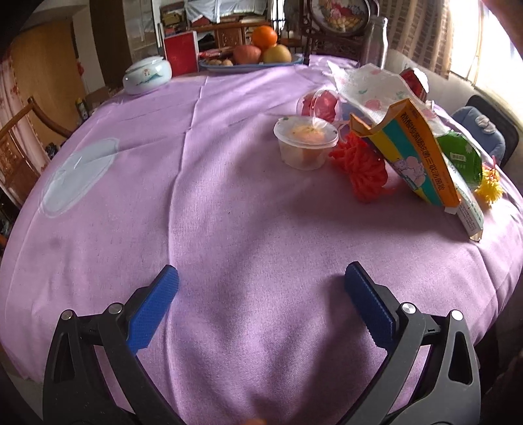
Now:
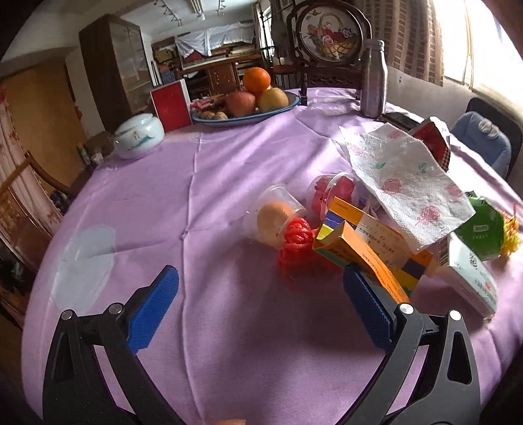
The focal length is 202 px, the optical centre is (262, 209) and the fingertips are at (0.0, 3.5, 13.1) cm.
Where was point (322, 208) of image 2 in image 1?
[309, 111]
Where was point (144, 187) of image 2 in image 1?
[150, 109]
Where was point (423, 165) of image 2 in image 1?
[400, 93]
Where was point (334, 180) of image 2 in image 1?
[318, 92]
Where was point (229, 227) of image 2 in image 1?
[228, 127]
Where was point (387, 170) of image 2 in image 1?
[369, 94]
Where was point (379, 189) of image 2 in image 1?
[362, 106]
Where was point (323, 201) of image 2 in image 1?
[311, 108]
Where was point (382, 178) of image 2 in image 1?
[364, 100]
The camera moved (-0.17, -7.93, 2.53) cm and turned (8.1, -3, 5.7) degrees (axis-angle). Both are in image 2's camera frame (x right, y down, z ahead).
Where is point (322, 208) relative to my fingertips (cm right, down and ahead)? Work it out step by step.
Match in image 1: (309, 111)
Lens distortion: too large to triangulate
Depth by eye ≈ 17.3 cm
Right of the camera ≈ 5.3 cm
Down from the camera ≈ -0.1 cm
From the fingertips = (right, down, depth) − fingertips = (5.3, -0.1, 17.3) − (0.0, 3.5, 13.1) = (5.3, -3.6, 4.2) cm
If I closed now, would that point be between the fingertips? no
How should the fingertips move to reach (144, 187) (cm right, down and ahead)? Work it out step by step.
Match in image 1: (150, 109)
Lens distortion: too large to triangulate
Depth by eye ≈ 29.7 cm
Right of the camera ≈ -19.9 cm
Down from the camera ≈ -3.8 cm
From the fingertips = (right, down, depth) − fingertips = (-19.9, -3.8, 29.7) − (0.0, 3.5, 13.1) = (-19.9, -7.3, 16.6) cm
If I closed now, would that point be between the fingertips? no
